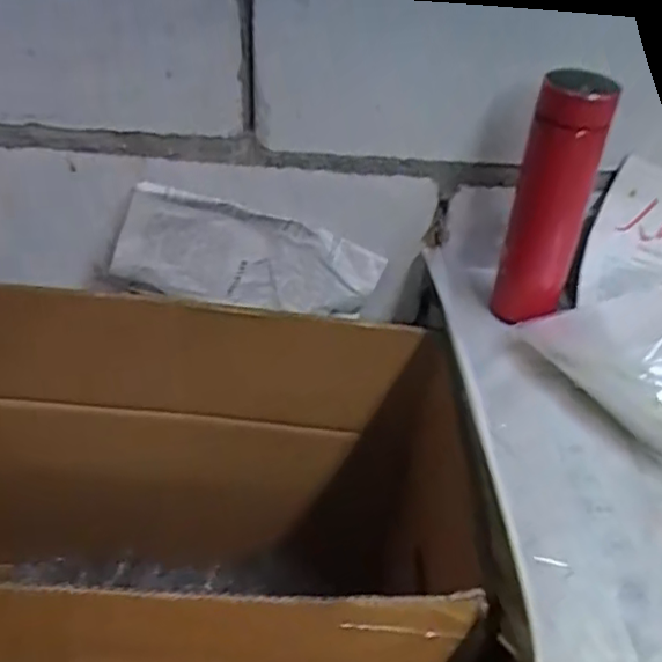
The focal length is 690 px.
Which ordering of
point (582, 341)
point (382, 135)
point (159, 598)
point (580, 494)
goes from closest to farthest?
point (159, 598), point (580, 494), point (582, 341), point (382, 135)

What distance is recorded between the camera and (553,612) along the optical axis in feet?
1.389

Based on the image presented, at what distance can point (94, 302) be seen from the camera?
2.261 feet

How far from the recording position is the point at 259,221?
2.486 ft

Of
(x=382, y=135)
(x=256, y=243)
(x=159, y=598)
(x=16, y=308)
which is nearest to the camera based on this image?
(x=159, y=598)

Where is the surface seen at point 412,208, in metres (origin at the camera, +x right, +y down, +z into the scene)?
(0.090, -0.135, 0.765)

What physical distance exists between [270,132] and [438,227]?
21.2 cm

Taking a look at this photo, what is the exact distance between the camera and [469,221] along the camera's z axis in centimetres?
76.9

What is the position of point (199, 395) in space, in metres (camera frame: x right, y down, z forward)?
(-0.156, 0.076, 0.822)

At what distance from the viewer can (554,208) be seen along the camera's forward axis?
63.3 centimetres

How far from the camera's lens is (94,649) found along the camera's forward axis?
465 millimetres

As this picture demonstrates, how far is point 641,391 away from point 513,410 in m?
0.102

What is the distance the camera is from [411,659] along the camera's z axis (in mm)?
485

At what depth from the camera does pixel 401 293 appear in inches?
32.39

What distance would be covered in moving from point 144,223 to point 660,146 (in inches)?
21.38

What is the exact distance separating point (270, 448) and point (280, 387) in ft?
0.264

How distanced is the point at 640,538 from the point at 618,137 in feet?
1.414

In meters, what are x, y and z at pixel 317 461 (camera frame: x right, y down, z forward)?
(-0.016, 0.160, 0.852)

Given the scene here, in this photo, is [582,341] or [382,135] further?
[382,135]

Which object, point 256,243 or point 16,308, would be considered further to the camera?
point 256,243

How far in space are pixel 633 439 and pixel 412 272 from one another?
325mm

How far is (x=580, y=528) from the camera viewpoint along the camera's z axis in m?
0.480
